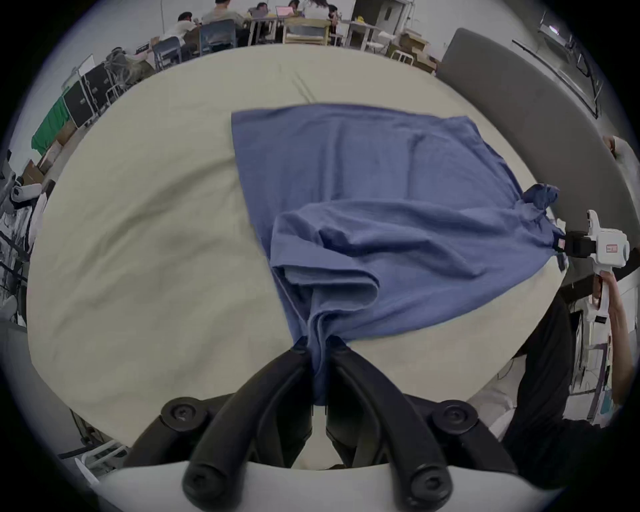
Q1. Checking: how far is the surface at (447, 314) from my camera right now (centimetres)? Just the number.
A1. 15.6

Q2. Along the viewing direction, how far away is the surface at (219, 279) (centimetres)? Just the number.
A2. 14.8

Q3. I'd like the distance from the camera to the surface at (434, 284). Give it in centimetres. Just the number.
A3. 13.8

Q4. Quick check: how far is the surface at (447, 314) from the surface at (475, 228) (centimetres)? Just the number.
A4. 9.3

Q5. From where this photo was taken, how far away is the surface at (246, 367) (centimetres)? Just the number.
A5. 12.9

